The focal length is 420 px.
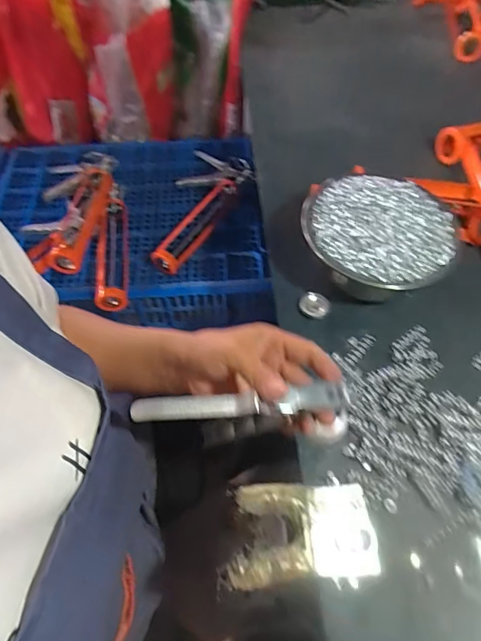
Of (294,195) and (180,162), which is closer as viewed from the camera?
(294,195)

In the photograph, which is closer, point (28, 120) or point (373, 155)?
point (373, 155)

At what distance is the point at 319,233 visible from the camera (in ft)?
1.638

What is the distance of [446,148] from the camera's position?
0.693 metres

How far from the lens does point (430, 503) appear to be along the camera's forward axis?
0.407 metres

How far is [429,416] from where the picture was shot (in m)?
0.449

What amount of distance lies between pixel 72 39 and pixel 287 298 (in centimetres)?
90.7

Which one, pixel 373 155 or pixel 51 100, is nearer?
pixel 373 155

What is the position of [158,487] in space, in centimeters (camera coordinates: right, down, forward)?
(-10.7, 21.7, 54.3)

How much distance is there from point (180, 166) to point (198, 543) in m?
0.805

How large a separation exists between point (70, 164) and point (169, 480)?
0.756 metres

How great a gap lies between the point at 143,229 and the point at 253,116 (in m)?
0.367

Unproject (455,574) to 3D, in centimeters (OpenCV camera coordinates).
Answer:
(19.4, 23.0, 37.8)

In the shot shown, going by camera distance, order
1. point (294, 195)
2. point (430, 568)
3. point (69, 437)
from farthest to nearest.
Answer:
point (294, 195)
point (430, 568)
point (69, 437)

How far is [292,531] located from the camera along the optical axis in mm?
376

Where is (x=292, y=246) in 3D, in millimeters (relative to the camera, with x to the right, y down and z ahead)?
(72, -103, 577)

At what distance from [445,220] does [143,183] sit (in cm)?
67.9

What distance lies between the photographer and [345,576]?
36.8cm

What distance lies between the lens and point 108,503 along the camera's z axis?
31.1 cm

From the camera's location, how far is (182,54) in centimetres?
107.6

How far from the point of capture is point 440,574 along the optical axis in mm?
380

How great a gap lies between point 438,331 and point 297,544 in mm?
297

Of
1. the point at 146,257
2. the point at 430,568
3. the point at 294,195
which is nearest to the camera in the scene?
the point at 430,568
